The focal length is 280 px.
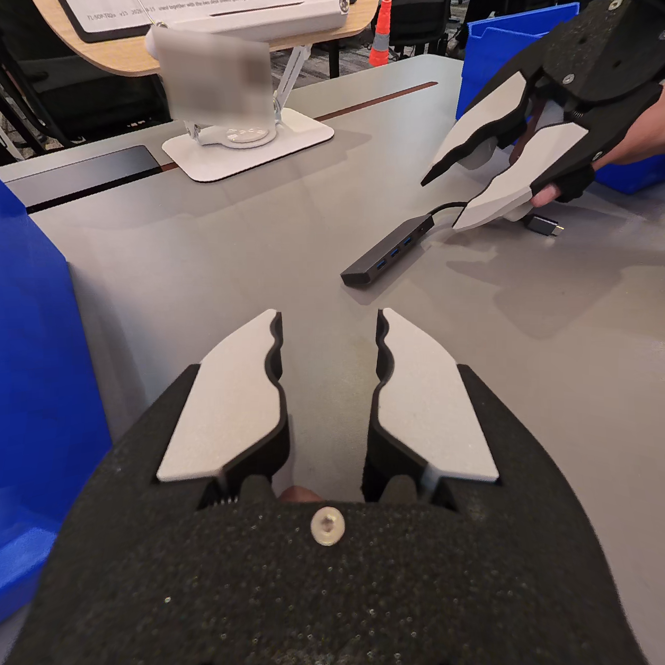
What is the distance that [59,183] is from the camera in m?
0.37

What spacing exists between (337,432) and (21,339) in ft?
0.55

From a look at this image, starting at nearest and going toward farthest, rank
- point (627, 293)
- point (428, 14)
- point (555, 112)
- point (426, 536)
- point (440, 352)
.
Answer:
point (426, 536), point (440, 352), point (555, 112), point (627, 293), point (428, 14)

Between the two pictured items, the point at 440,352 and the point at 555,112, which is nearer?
the point at 440,352

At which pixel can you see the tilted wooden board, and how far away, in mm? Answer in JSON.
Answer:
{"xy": [118, 59], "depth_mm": 239}

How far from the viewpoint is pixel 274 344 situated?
0.10 m

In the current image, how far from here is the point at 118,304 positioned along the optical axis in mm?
240

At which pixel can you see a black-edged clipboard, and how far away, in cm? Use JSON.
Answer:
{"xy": [77, 30], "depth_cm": 22.3}

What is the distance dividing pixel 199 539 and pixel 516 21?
0.64m

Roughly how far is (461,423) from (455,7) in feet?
22.51

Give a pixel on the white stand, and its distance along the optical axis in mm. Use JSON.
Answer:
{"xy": [252, 147], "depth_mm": 402}

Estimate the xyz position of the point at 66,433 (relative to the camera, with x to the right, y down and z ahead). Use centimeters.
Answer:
(-12.5, 4.8, 13.1)

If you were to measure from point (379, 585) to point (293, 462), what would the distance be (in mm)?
129

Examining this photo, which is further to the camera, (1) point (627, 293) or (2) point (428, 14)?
(2) point (428, 14)

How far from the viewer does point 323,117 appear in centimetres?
46.7

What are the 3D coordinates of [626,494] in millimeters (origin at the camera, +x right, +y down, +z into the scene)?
(154, 85, 147)

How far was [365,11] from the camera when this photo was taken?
1.065 ft

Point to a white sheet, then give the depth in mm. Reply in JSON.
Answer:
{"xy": [107, 10], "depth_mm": 228}

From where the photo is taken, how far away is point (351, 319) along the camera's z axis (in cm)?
22.1

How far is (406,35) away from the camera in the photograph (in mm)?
2190

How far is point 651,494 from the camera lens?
14.6 cm
